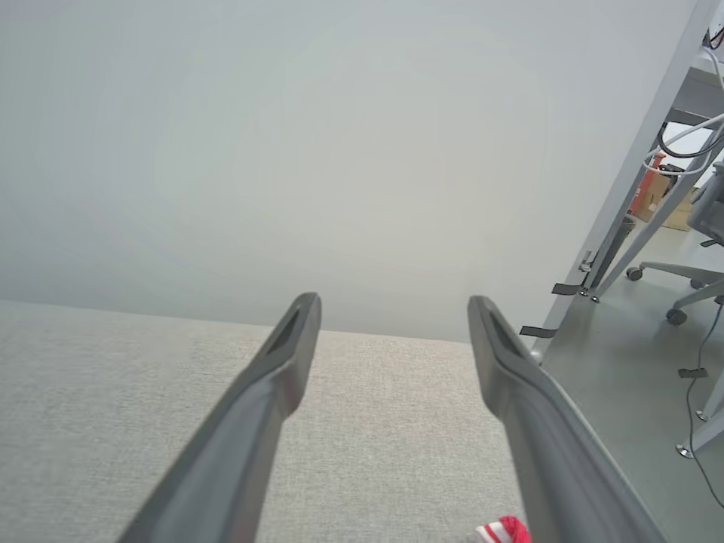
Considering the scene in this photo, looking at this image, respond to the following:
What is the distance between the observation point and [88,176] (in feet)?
1.47

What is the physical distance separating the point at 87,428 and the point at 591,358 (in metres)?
1.36

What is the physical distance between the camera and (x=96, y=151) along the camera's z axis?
43.6 centimetres

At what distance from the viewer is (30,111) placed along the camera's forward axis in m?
0.42

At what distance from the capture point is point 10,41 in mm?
389

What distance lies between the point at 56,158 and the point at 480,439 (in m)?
0.55

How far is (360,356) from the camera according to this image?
38.3 centimetres

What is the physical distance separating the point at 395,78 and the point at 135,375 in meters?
0.38

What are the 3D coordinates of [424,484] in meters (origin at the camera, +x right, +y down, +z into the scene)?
(0.046, 0.157, 0.269)

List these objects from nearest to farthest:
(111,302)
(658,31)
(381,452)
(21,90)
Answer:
1. (381,452)
2. (658,31)
3. (21,90)
4. (111,302)

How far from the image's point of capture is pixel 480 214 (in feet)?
1.53

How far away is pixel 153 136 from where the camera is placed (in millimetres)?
428

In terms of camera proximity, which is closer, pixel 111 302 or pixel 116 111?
pixel 116 111

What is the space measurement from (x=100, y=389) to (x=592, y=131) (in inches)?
21.20

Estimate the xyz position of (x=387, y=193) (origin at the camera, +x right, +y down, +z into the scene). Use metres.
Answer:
(0.031, -0.096, 0.454)

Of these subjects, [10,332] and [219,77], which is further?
[219,77]

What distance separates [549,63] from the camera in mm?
373

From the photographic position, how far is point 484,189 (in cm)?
44.8

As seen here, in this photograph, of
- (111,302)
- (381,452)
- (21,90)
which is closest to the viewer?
(381,452)

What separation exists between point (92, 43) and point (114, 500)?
0.43m

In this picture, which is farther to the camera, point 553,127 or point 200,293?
point 200,293

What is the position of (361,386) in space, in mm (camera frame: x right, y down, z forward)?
(0, 107, 345)

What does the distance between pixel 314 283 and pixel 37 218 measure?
1.174ft
